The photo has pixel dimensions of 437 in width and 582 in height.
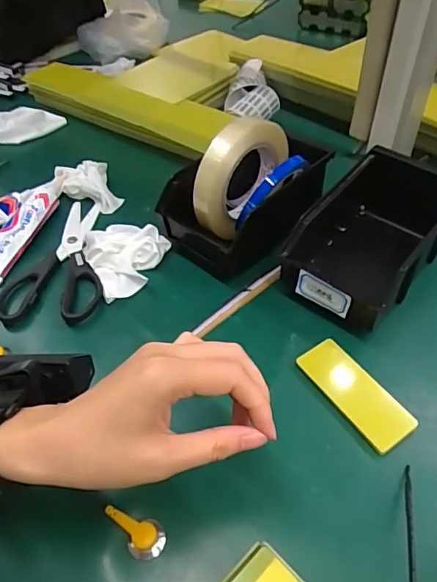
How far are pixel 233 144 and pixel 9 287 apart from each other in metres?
0.26

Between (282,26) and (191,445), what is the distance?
2.907ft

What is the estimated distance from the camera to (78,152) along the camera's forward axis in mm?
687

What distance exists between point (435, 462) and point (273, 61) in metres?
0.60

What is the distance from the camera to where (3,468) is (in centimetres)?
26.5

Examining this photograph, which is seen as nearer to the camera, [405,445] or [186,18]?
[405,445]

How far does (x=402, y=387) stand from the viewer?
15.24 inches

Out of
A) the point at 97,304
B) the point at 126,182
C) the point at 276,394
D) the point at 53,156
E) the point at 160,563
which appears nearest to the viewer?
the point at 160,563

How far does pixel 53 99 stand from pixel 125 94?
5.14 inches

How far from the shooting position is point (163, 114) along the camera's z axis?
2.087ft

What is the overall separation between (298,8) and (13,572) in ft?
3.27

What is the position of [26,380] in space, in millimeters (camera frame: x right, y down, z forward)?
(-126, 59, 308)

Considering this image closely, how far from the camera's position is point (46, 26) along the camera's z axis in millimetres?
967

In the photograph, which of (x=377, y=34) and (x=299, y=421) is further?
(x=377, y=34)

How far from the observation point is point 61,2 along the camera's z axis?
90.2 centimetres

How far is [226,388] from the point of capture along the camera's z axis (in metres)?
0.26

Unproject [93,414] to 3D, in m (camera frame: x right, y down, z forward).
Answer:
(-0.067, 0.066, 0.253)

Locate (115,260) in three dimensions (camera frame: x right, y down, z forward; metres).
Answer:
(-0.104, -0.031, 0.471)

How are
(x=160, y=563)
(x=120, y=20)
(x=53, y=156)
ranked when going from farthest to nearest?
(x=120, y=20)
(x=53, y=156)
(x=160, y=563)

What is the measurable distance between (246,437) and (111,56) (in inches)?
31.24

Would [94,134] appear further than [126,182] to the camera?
Yes

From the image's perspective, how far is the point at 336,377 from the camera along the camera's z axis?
1.250ft

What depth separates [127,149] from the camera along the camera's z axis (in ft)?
2.23
